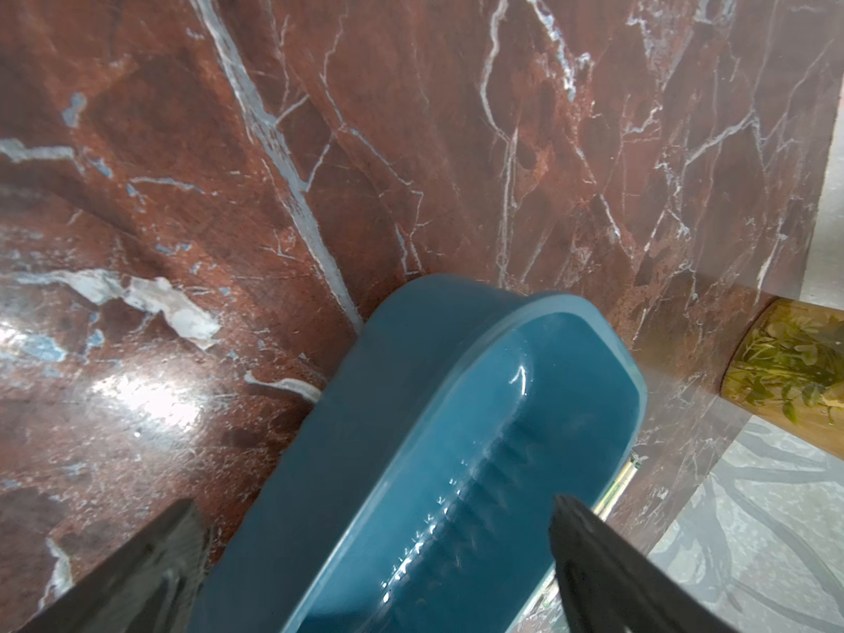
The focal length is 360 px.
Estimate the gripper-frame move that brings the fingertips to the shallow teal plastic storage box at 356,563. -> 1.0 cm left; 13.5 cm down; 6.6 cm forward
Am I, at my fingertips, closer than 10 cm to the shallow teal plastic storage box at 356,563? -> no
